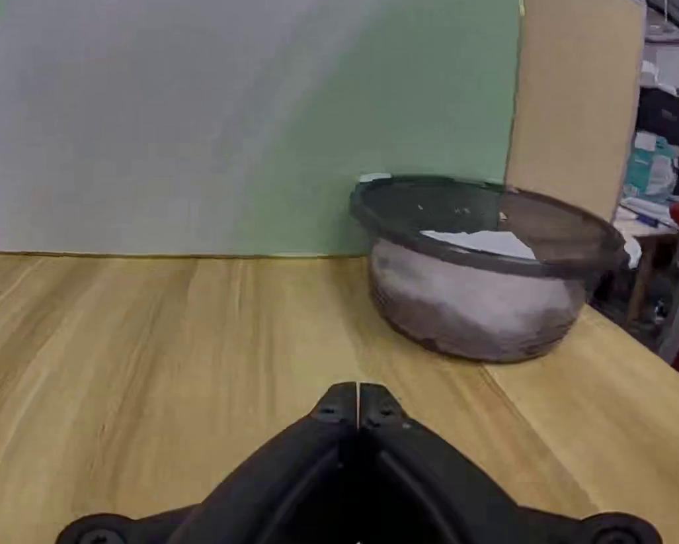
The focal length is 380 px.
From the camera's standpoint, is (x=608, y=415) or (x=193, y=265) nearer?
(x=608, y=415)

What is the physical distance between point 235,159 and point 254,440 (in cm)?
42.0

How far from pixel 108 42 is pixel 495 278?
0.63 meters

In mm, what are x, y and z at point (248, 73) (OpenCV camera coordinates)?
(-142, -296, 507)

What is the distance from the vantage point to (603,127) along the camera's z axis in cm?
69.1

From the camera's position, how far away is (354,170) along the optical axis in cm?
59.7

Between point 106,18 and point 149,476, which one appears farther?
point 106,18

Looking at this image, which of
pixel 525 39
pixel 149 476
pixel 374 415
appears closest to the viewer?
pixel 374 415

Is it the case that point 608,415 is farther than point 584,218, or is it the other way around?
point 584,218

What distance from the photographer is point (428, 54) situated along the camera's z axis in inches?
21.07

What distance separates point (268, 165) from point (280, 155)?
2.5 centimetres

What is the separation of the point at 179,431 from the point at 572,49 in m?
0.91

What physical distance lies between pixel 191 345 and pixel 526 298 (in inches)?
14.24

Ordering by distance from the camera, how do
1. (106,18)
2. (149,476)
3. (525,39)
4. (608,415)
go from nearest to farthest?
(149,476)
(608,415)
(106,18)
(525,39)

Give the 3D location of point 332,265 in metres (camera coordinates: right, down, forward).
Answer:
(-0.012, -0.011, 0.625)

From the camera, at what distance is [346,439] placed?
8.6 centimetres

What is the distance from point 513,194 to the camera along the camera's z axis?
581mm

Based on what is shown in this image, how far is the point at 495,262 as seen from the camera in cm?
30.8

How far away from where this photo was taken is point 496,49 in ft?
1.78

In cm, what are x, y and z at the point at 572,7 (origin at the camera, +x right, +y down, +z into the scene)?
(48.6, -54.0, 54.6)

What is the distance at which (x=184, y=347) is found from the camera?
15.85 inches

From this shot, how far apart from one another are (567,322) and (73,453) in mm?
513

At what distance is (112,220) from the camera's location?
1.826 feet
